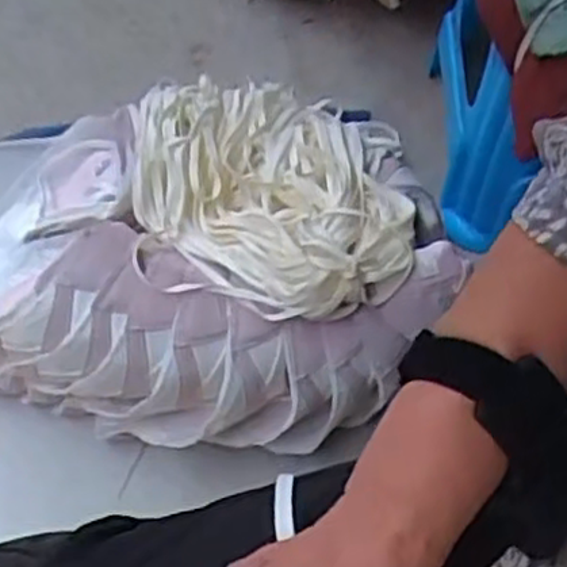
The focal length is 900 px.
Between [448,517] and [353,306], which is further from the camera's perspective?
[353,306]

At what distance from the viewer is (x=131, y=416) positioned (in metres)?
0.784

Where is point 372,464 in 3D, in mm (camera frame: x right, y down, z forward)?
(36, 73, 360)

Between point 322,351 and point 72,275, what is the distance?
0.220m

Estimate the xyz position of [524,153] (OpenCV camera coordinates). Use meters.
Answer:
(0.209, -0.112, 0.776)

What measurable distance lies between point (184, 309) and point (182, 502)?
18.7 centimetres

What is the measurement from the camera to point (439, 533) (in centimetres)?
34.3

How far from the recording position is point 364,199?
2.537 feet

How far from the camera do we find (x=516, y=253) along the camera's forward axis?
36.3 cm

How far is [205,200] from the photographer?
2.655ft

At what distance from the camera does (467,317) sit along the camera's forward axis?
14.37 inches

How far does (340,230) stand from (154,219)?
182 mm

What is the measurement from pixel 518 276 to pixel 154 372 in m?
0.456

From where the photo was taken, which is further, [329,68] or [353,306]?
[329,68]

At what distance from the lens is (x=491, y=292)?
362mm

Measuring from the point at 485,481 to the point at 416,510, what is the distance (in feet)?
0.098

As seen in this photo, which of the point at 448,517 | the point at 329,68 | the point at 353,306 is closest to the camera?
the point at 448,517

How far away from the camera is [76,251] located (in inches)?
31.02

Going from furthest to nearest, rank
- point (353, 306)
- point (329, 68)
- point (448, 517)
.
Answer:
point (329, 68) → point (353, 306) → point (448, 517)

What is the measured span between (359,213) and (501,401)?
415 millimetres

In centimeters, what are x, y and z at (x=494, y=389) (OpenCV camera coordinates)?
(8.4, 4.2, 35.4)

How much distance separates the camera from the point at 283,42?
1.181 metres
